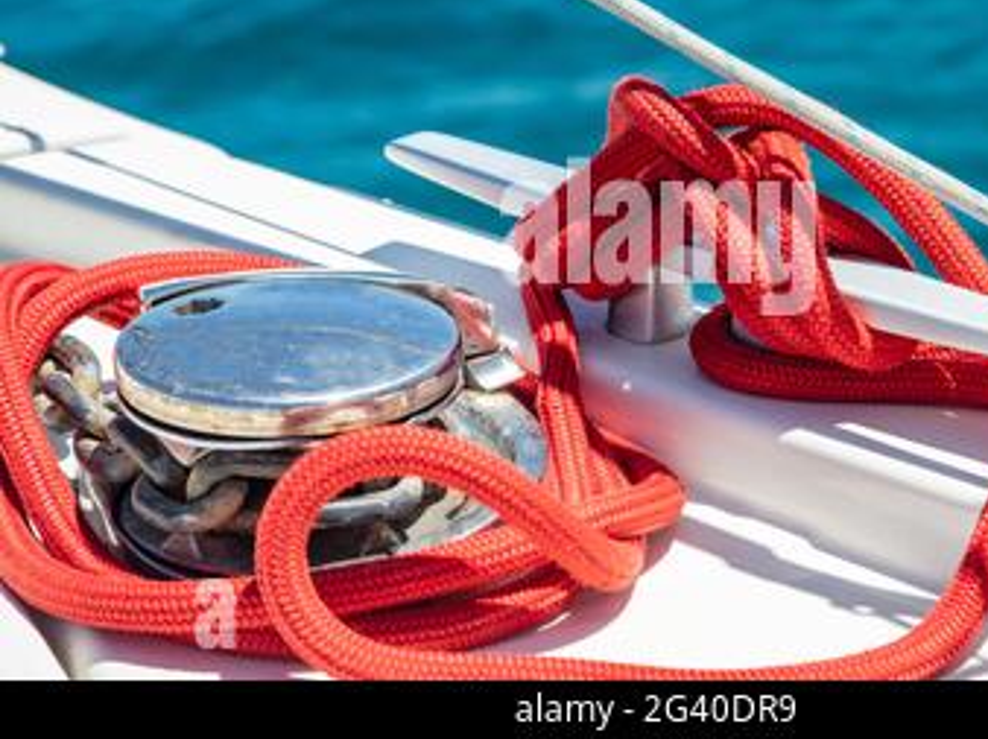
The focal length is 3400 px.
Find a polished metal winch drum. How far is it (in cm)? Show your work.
Position in the image: (279, 404)
Endpoints: (74, 439), (518, 375)
Apparent size = √((518 − 74)² + (439 − 375)²) = 449 px
Real size ≈ 18.0 cm
Distance = focal length × real size / apparent size = 3400 × 18.0 / 449 = 136.3 cm
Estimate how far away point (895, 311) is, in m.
1.386
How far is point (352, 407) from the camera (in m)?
1.337
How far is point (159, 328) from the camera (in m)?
1.381
